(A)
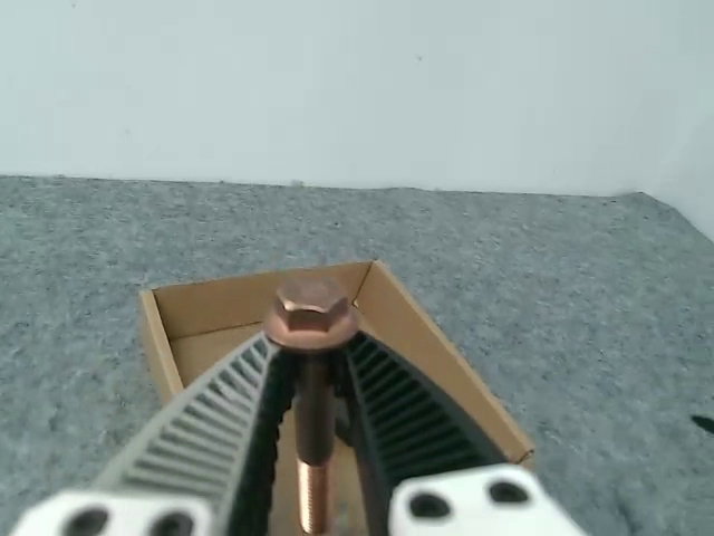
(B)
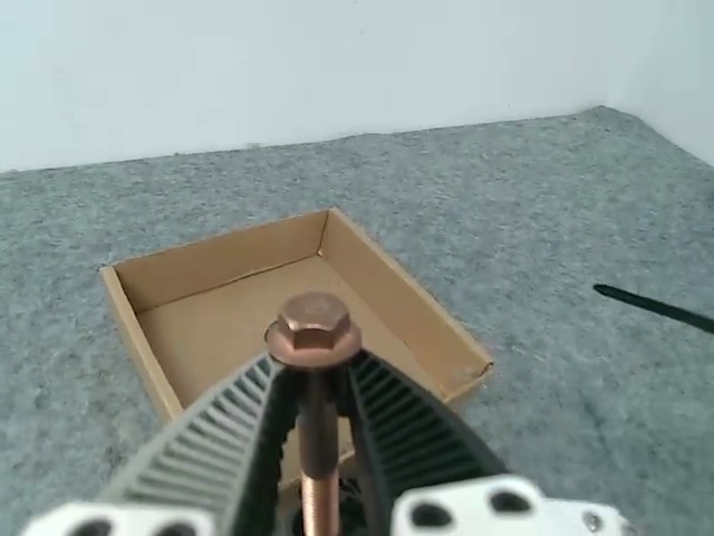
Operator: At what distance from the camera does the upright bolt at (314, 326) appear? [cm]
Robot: 9.7 centimeters
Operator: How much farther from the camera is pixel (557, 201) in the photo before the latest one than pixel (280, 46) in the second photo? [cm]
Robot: 15.3 centimeters
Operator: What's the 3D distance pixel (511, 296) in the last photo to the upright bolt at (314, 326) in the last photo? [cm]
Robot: 26.2 centimeters
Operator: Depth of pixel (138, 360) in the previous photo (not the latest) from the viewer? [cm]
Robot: 26.3 centimeters
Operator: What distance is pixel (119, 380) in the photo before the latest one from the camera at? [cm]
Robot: 25.1 centimeters
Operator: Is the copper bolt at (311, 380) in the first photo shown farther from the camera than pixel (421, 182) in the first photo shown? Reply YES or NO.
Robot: NO
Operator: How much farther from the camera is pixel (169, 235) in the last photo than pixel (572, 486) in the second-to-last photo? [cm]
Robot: 6.4 centimeters
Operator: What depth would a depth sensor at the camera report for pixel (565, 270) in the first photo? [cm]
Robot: 44.6 centimeters
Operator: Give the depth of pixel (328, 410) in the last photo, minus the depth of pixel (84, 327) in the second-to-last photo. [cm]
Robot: -16.2 centimeters
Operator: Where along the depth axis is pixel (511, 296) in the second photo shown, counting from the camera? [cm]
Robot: 33.5 centimeters
